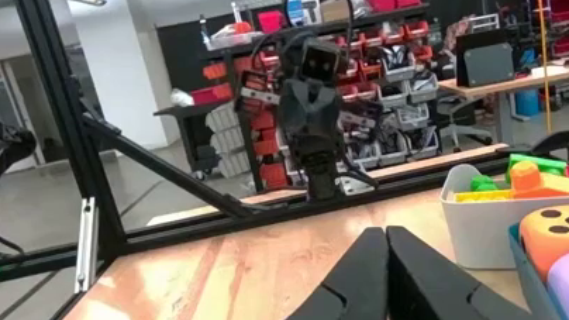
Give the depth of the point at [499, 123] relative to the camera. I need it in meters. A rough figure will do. about 2.53 m
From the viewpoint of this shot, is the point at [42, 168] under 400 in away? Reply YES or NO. YES
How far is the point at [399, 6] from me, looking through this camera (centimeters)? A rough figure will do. about 227 cm
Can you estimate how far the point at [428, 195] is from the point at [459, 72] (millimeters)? about 1807 mm
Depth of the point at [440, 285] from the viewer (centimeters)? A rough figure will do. about 7 cm
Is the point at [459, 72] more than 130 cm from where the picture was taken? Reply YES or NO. YES
